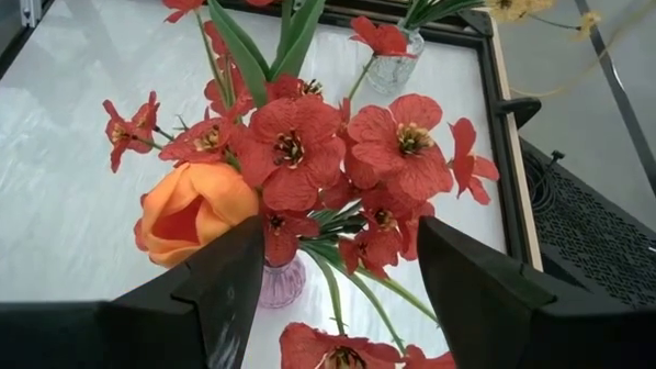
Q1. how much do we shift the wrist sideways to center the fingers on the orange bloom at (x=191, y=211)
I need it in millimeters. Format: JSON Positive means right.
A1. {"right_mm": -42}

